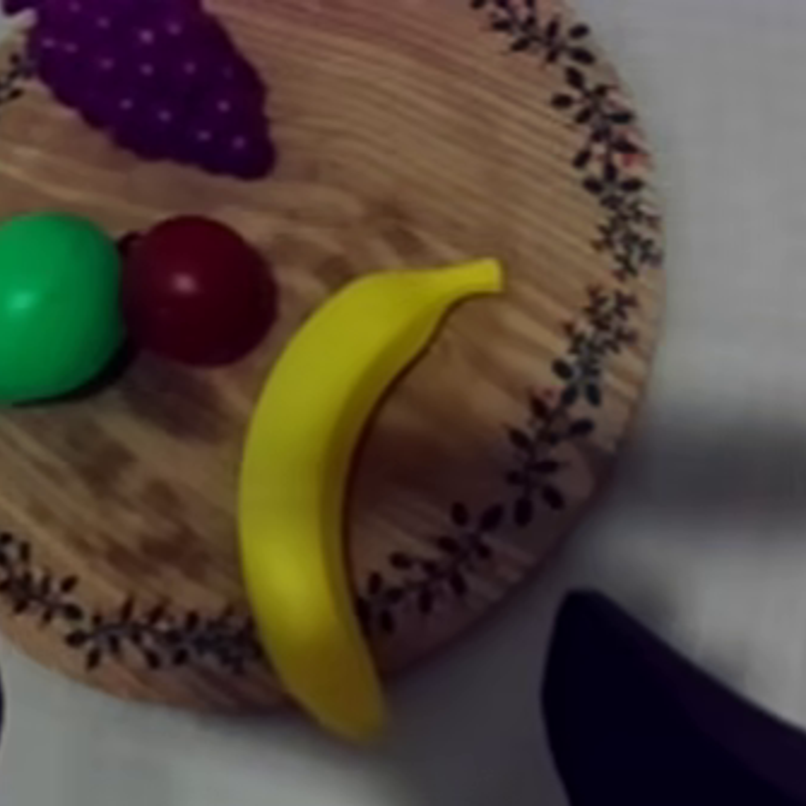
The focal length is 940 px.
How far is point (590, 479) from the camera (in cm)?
26.6
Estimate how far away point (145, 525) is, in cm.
31.6
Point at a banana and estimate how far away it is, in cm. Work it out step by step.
Location: (328, 494)
Endpoints: (284, 684), (400, 270)
Span in pixels = √((400 − 284)² + (684 − 270)²) = 430 px
Physical span ≈ 12.7 cm
Depth = focal length × physical span / span in pixels = 940 × 12.7 / 430 = 27.8 cm
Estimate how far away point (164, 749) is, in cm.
30.8
